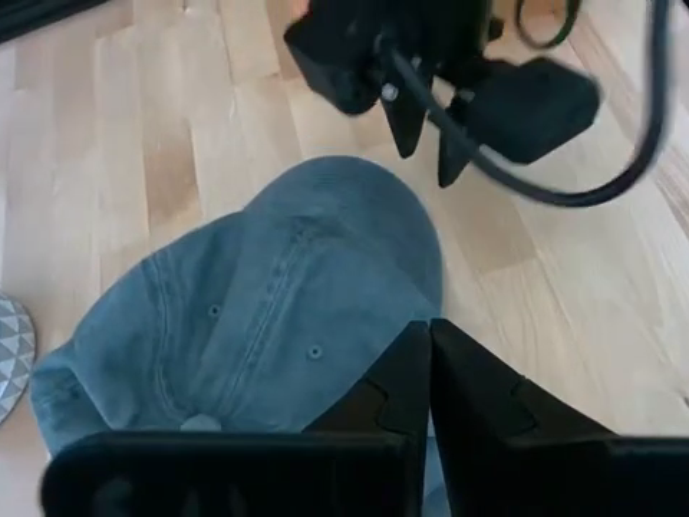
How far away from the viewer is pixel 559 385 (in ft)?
0.895

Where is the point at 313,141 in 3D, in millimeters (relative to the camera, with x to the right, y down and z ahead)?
(-25, -97, 392)

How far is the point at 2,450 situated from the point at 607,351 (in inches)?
17.07

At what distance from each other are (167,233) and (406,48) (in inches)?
10.29

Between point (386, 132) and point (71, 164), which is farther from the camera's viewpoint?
point (71, 164)

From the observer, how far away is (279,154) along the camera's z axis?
1.302 ft

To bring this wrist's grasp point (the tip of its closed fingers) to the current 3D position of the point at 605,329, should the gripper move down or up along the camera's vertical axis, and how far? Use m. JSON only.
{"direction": "down", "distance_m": 0.024}

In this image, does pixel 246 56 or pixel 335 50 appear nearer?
pixel 335 50

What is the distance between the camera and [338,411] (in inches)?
2.55

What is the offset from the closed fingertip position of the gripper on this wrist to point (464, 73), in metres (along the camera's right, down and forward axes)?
(0.042, -0.116, 0.129)

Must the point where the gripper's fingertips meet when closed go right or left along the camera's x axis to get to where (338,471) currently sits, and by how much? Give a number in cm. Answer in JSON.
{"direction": "left", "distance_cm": 2.0}

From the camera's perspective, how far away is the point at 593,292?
0.940 feet

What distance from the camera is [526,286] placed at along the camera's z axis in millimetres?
300

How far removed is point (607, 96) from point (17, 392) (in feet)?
1.639

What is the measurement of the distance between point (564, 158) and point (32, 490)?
1.472ft

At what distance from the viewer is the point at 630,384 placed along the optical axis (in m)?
0.262

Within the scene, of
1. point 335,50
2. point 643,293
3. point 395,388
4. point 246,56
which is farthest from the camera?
point 246,56

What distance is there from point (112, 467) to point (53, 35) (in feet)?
2.117

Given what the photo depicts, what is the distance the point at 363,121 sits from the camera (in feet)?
1.268

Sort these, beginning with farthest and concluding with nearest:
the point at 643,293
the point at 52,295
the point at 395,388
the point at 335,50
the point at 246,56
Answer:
the point at 246,56
the point at 52,295
the point at 643,293
the point at 335,50
the point at 395,388

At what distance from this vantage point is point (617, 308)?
27.9 cm

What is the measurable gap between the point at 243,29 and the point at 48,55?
22.9cm

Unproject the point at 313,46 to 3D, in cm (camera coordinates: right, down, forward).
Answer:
(-1.4, -9.8, 21.7)

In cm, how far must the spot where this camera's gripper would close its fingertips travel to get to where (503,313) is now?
20.8

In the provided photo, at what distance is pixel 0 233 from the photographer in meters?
0.450

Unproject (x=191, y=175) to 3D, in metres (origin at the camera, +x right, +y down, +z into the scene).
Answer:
(-0.131, -0.071, 0.414)

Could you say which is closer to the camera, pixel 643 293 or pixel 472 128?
pixel 472 128
